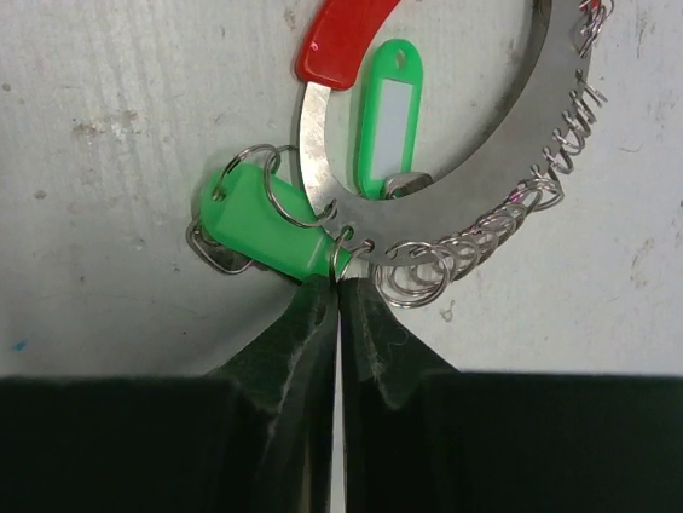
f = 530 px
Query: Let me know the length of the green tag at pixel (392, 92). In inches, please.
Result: I make the green tag at pixel (392, 92) about 1.9 inches.
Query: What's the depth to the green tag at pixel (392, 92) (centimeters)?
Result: Roughly 15.5 centimeters.
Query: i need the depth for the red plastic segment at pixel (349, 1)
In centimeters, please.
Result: The camera is 14.6 centimeters from the red plastic segment at pixel (349, 1).
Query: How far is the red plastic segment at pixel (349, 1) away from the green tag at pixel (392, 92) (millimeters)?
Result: About 28 millimeters.
